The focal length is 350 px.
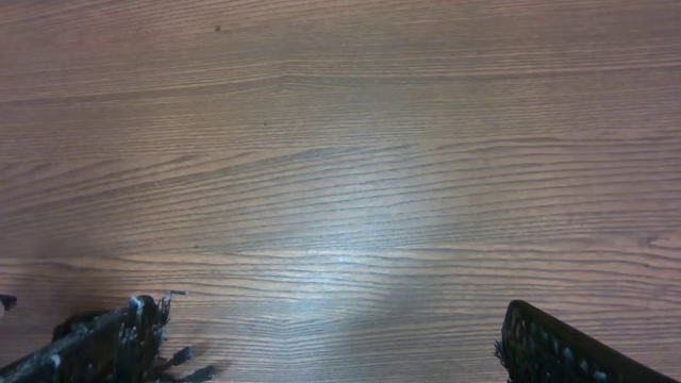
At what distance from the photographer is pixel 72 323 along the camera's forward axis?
37.1 centimetres

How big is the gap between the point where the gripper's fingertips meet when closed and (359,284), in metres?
0.284

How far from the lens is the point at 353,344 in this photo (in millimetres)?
355

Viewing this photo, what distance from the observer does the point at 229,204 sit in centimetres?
40.2

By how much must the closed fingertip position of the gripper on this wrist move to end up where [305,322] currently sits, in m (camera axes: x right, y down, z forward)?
(-0.033, 0.106, 0.268)

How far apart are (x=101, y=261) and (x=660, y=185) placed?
63.3 centimetres

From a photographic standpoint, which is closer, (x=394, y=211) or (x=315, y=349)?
(x=315, y=349)

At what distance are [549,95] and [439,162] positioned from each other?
160mm

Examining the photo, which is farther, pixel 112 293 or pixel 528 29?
pixel 528 29

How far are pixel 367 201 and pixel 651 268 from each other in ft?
0.991

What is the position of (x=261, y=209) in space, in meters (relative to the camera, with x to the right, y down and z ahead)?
(-0.088, 0.022, 0.398)

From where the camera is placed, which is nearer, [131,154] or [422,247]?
[422,247]

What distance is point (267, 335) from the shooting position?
1.189ft

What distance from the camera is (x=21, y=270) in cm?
39.7

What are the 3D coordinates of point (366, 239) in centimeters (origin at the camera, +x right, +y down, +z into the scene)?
(3.2, 5.5, 38.1)

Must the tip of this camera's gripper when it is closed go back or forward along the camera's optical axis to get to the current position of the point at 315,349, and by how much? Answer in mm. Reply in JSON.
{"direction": "forward", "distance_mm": 261}

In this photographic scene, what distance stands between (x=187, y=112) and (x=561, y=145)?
0.452 m

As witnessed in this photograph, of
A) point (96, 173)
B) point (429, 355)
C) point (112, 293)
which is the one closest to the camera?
point (429, 355)

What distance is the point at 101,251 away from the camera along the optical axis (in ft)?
1.303

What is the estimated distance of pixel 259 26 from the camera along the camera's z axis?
0.463m

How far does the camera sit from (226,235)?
1.288 feet

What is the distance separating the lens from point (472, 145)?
15.81 inches

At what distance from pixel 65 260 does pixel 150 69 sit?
0.258m

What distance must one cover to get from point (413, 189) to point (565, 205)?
166 mm

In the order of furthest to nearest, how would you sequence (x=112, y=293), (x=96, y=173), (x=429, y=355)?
(x=96, y=173) → (x=112, y=293) → (x=429, y=355)

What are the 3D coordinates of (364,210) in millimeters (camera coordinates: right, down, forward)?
(30, 23, 390)

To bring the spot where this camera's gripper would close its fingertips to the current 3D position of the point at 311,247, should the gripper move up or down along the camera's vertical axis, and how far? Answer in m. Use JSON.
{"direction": "down", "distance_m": 0.029}
